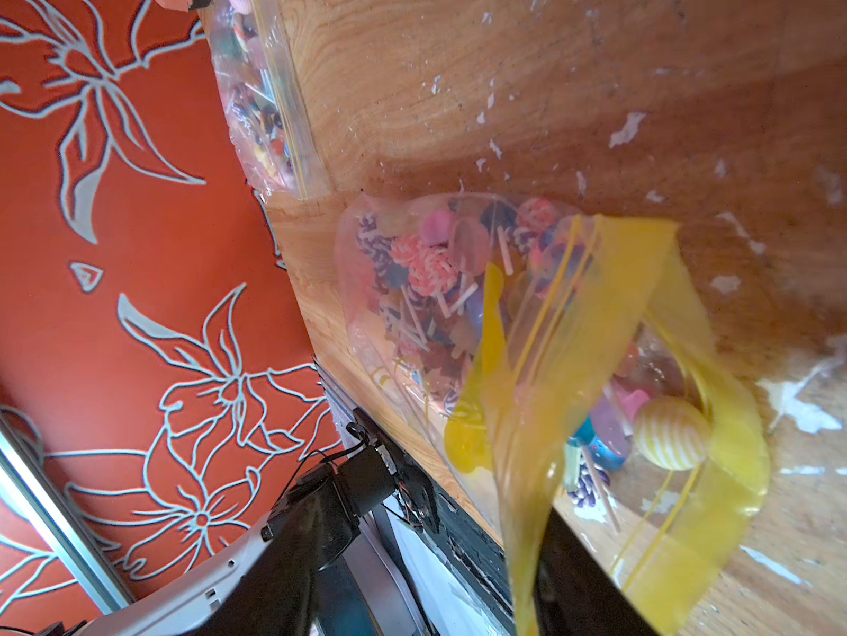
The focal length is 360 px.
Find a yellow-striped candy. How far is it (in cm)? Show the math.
Pixel: (670, 425)
Edges: (664, 469), (678, 398)
Size in pixels = √((678 − 664)² + (469 − 398)²) = 72 px
Actual size ≈ 2.3 cm
Distance from the camera = focal length × actual size ÷ size in pixels = 360 × 2.3 ÷ 72 = 11.5 cm
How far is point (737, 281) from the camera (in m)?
0.097
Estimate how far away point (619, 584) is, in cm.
17.9
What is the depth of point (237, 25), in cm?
32.3
